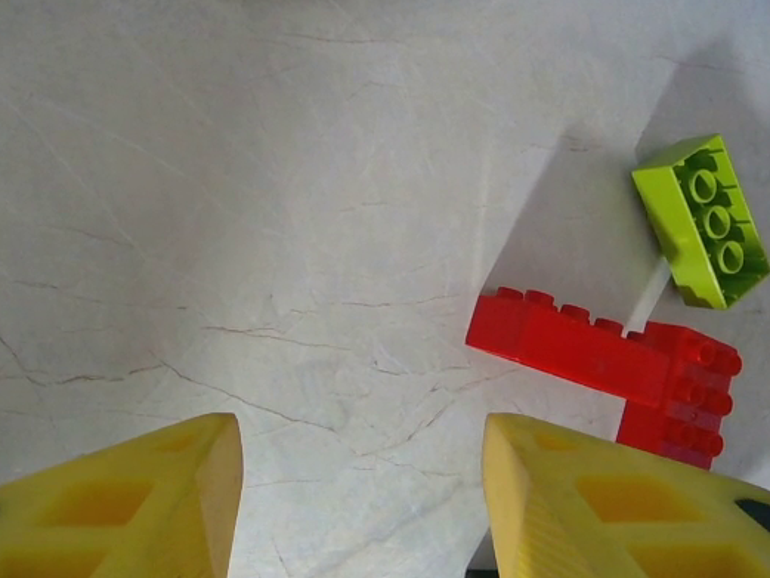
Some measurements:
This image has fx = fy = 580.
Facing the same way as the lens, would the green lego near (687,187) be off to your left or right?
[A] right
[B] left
[A] right
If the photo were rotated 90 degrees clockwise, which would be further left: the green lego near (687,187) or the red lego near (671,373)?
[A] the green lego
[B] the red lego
[B] the red lego
